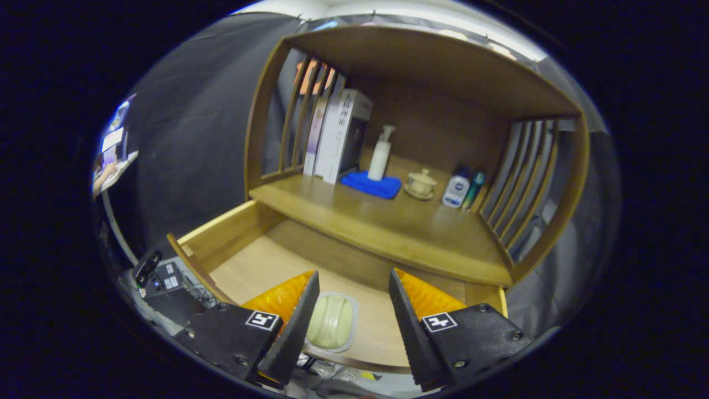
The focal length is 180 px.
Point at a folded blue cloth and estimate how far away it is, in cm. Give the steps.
Location: (371, 185)
Edges: (343, 176), (398, 190)
Apparent size = √((398 − 343)² + (190 − 176)²) = 57 px
Actual size ≈ 14.2 cm
Depth = focal length × actual size / apparent size = 180 × 14.2 / 57 = 44.8 cm
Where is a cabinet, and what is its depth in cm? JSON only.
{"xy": [388, 224], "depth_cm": 30.0}
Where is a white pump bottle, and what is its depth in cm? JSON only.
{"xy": [381, 153], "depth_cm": 48.5}
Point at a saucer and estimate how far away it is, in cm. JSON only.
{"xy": [419, 196], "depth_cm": 45.6}
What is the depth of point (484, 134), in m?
0.396
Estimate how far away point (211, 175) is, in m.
0.917
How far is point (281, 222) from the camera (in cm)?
41.1
